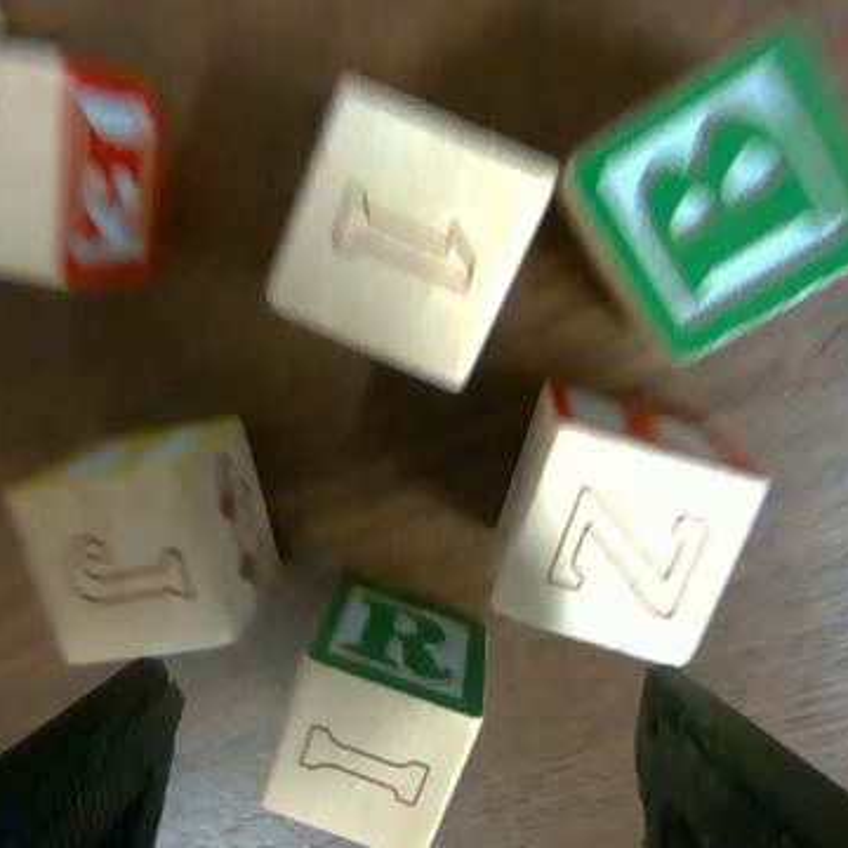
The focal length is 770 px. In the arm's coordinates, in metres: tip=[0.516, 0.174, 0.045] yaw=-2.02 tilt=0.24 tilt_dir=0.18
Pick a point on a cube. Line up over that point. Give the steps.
Cube: at (425, 191)
Where the gripper would land: (438, 547)
Gap right in the image: about 0.000 m
Gap up in the image: about 0.062 m
Image right, in the arm's axes = (cos(yaw), sin(yaw)) = (cos(-2.02), sin(-2.02)) = (-0.434, -0.901)
Image up, in the arm's axes = (-sin(yaw), cos(yaw)) = (0.901, -0.434)
Move = gap right * image right + gap up * image up = 0.000 * (-0.434, -0.901) + 0.062 * (0.901, -0.434) = (0.056, -0.027) m
New position = tip + move = (0.516, 0.174) + (0.056, -0.027) = (0.572, 0.147) m
Length of the move = sqrt(0.056^2 + (-0.027)^2) = 0.062 m
Lined up before moving (within 0.02 m)? 0.062 >= 0.02, so no
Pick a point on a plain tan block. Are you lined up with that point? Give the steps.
Plain tan block: at (142, 526)
Where the gripper would land: (438, 547)
Gap right in the image: about -0.041 m
Gap up in the image: about 0.014 m
Image right, in the arm's axes = (cos(yaw), sin(yaw)) = (cos(-2.02), sin(-2.02)) = (-0.434, -0.901)
Image up, in the arm's axes = (-sin(yaw), cos(yaw)) = (0.901, -0.434)
Move = gap right * image right + gap up * image up = -0.041 * (-0.434, -0.901) + 0.014 * (0.901, -0.434) = (0.030, 0.031) m
New position = tip + move = (0.516, 0.174) + (0.030, 0.031) = (0.546, 0.205) m
Length of the move = sqrt(0.030^2 + 0.031^2) = 0.043 m
Lined up (within 0.02 m)? 0.043 >= 0.02, so no
